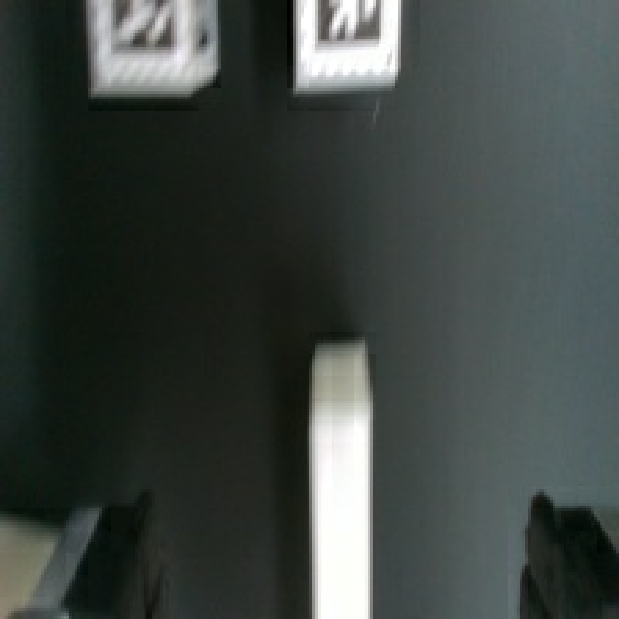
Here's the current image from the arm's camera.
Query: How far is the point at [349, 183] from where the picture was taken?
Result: Depth: 168 millimeters.
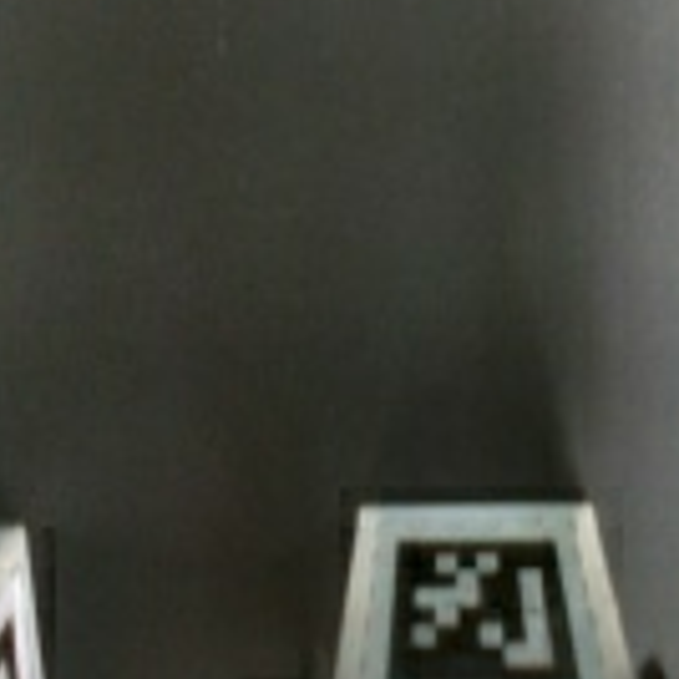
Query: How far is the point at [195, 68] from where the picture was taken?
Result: Depth: 100 millimeters.
